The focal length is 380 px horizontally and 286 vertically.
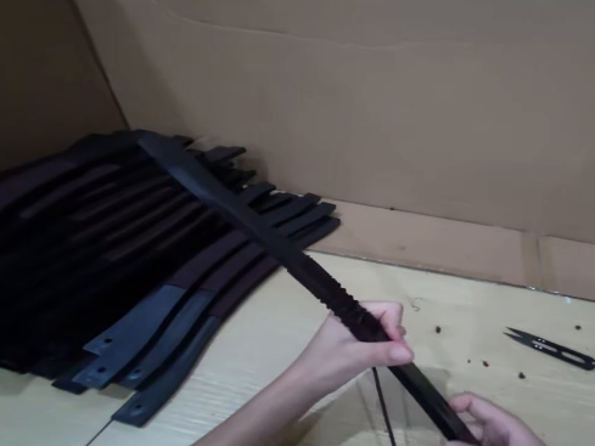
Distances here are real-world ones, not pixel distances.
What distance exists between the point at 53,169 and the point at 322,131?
12.83 inches

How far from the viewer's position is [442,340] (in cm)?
38.1

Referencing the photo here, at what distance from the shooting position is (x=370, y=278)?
0.488m

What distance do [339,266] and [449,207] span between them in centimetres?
23.5

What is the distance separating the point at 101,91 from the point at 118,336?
0.529 meters

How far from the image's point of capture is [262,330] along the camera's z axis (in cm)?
42.2

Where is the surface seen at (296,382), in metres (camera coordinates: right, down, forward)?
(-0.001, 0.146, 0.261)

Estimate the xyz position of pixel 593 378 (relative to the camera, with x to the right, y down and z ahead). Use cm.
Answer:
(30.0, 21.5, 31.2)

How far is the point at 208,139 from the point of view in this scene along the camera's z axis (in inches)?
27.54

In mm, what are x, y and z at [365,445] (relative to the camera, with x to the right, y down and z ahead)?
(53, 246, 292)

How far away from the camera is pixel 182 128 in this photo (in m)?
0.705

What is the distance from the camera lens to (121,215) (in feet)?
1.595

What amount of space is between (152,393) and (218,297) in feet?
0.431

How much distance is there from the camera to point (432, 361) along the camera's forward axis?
1.182 feet

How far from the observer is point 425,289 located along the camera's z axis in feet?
1.489

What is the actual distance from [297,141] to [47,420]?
1.679 ft

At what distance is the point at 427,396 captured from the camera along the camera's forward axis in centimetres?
24.2
